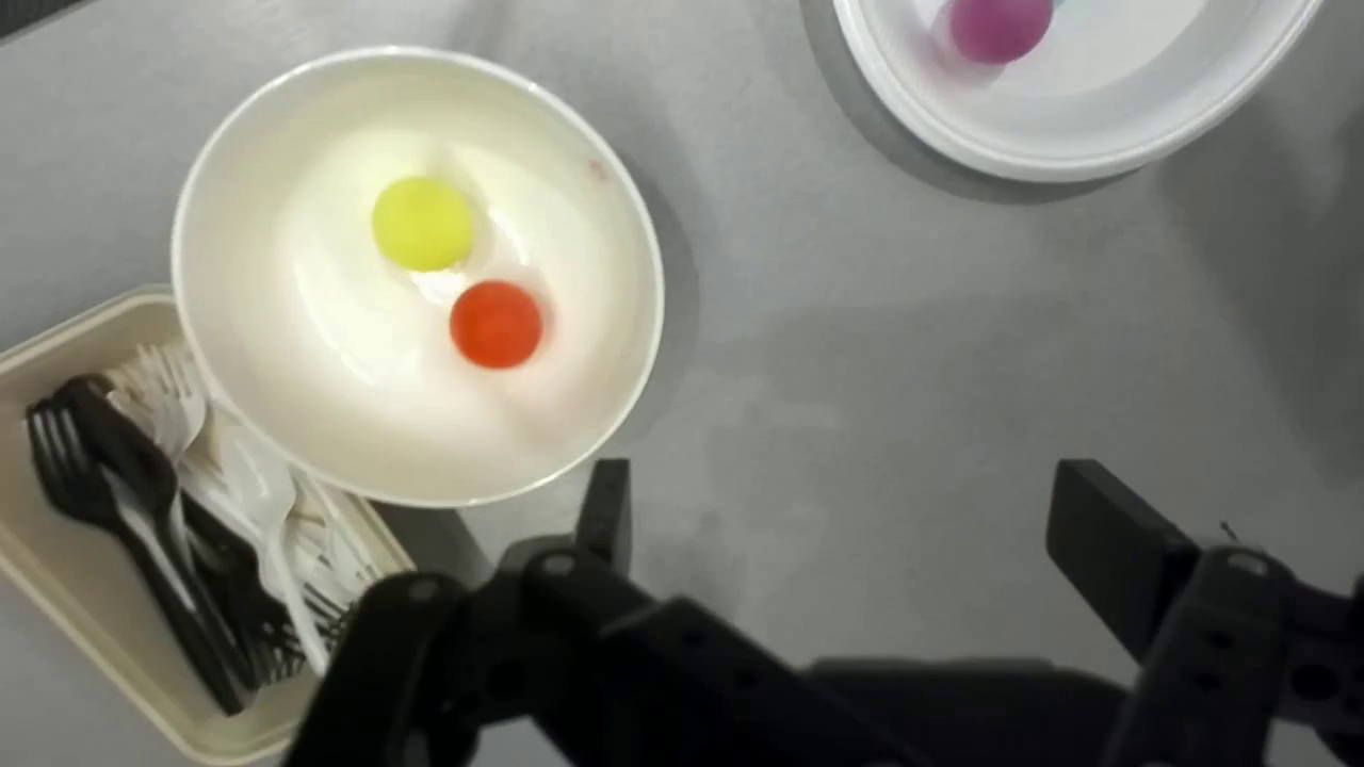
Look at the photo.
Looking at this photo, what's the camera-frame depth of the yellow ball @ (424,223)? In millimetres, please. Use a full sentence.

The distance between the lens and the yellow ball @ (424,223) is 323mm.

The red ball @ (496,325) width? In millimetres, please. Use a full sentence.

The red ball @ (496,325) is roughly 40mm across.

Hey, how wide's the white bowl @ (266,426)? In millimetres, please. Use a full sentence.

In reality, the white bowl @ (266,426) is 179mm wide.

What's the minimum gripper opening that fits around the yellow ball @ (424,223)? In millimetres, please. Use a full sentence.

Edge to edge, the yellow ball @ (424,223) spans 41mm.

